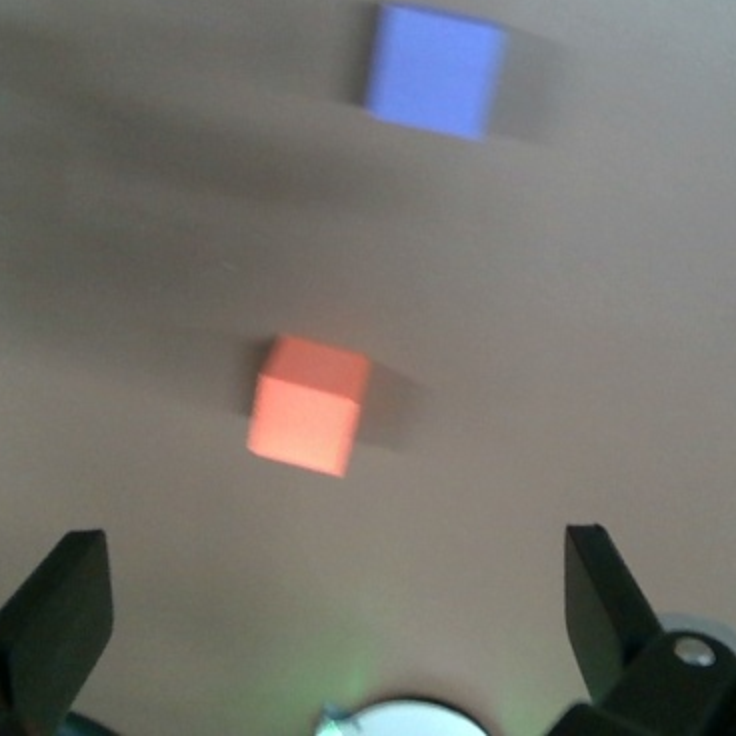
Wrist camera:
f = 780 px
Euclidean distance to the blue block at (435, 67) from fingertips:
11.6 inches.
